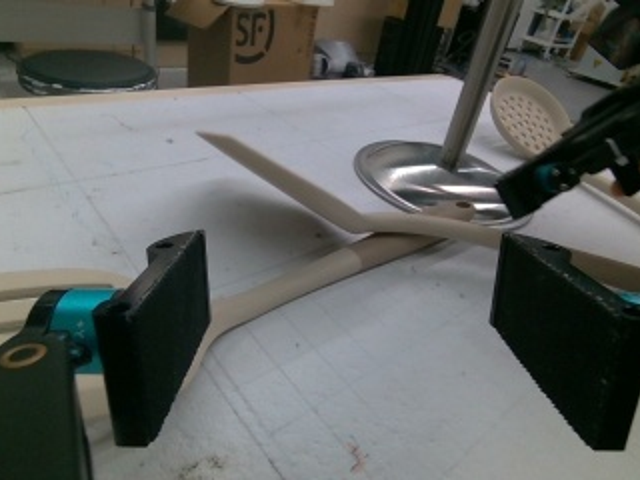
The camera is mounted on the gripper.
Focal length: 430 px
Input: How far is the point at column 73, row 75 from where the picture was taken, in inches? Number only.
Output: 39.6
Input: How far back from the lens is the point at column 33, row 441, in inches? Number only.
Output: 1.8
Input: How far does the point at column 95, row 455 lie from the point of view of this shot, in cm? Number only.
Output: 13.0
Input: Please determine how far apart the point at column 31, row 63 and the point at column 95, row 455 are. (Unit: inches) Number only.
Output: 47.2
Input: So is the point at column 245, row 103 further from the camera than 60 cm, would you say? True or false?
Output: False.
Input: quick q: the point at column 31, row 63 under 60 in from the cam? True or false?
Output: True.
